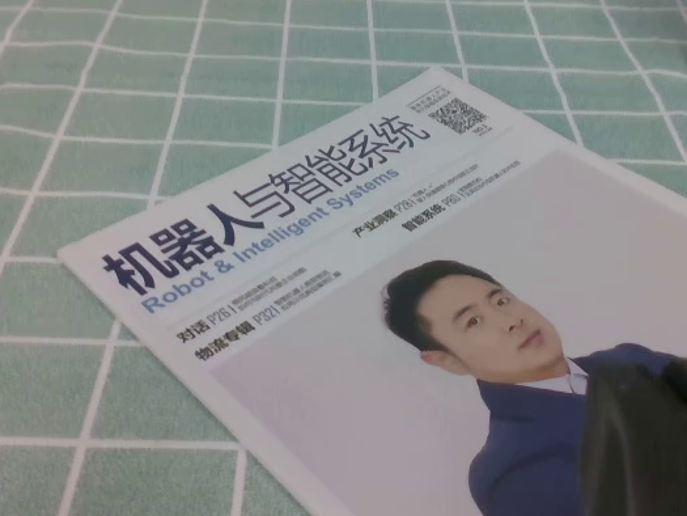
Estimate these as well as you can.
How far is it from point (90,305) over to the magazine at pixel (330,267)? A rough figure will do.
~88 millimetres

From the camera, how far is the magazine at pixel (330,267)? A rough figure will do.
~302 millimetres

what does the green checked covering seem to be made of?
some kind of fabric

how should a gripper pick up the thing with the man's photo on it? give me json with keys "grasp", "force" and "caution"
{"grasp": "pinch it near an edge or corner, with one finger slid underneath", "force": "gentle but firm", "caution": "avoid creasing the cover or letting the pages flop open"}

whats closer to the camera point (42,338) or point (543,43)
point (42,338)

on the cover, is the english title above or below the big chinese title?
below it

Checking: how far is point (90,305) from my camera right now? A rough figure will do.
~282 millimetres

